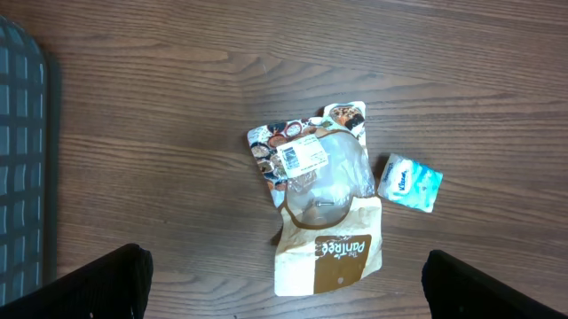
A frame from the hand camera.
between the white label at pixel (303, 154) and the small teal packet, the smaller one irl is the white label.
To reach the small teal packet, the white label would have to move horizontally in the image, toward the right.
